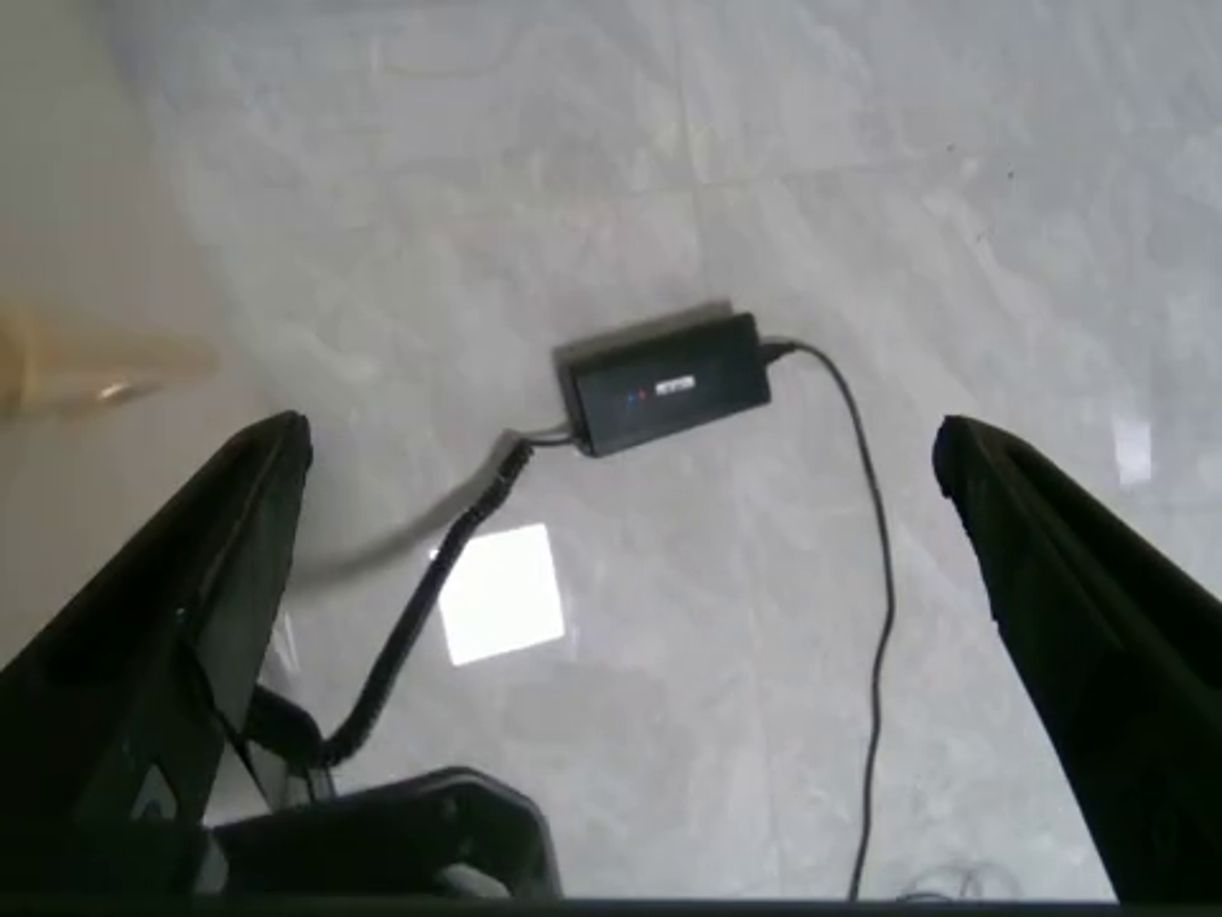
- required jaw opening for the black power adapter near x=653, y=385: 98 mm
